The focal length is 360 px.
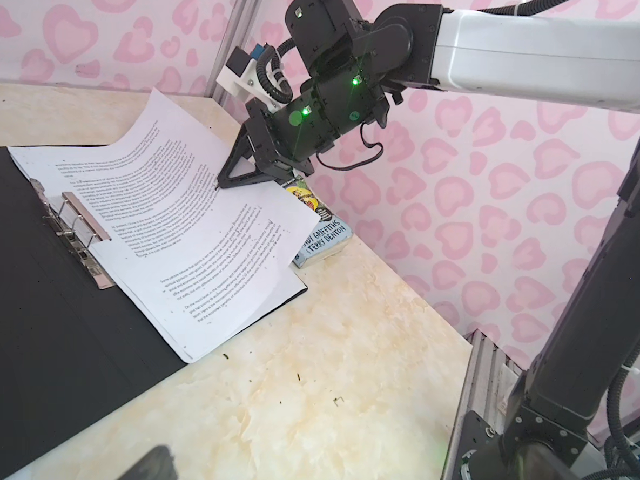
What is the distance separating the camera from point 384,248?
2.460 feet

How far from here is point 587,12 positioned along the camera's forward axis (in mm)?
513

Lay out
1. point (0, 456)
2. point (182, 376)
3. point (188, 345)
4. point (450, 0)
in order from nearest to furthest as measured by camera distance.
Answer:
point (0, 456)
point (182, 376)
point (188, 345)
point (450, 0)

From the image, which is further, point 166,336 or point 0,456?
point 166,336

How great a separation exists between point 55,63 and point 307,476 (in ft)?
2.041

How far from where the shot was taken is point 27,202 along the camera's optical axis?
38.5 centimetres

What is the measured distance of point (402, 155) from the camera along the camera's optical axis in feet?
2.267

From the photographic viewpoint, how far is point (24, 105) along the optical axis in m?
0.488

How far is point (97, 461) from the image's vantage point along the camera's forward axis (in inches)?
10.31

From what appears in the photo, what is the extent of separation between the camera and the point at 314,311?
1.592 feet

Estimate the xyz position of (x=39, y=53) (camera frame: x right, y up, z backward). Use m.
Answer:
(-0.384, 0.240, -0.544)

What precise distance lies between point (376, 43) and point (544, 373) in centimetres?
31.4

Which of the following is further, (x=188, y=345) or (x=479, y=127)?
(x=479, y=127)

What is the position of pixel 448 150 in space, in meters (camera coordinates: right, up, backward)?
(0.234, 0.150, -0.648)

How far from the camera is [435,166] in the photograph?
0.666 m

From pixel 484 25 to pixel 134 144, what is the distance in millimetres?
457

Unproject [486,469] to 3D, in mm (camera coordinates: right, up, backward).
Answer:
(183, -236, -374)

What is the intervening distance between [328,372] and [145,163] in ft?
1.175

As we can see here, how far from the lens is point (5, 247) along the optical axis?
34.0cm

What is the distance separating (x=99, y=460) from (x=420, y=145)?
2.023 feet

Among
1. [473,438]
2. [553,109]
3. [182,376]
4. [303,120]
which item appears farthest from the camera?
[553,109]

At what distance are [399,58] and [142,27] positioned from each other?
508 mm
